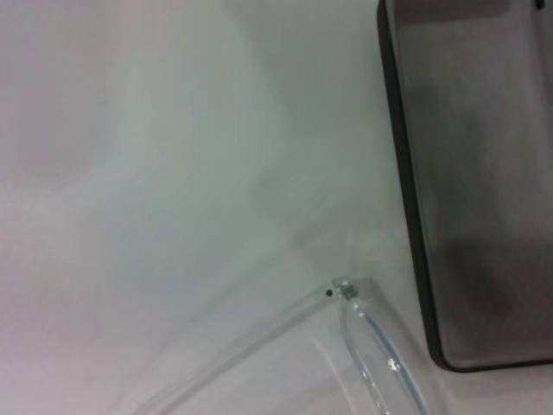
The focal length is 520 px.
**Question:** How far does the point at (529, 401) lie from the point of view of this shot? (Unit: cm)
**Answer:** 21.0 centimetres.

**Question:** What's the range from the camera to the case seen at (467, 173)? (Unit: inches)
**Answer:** 8.6 inches.

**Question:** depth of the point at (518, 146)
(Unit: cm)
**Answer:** 22.1 centimetres.

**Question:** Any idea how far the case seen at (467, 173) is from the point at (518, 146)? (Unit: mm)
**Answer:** 25 millimetres.

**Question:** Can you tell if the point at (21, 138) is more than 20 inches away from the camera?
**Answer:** No.

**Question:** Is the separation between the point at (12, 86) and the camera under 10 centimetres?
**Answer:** No.

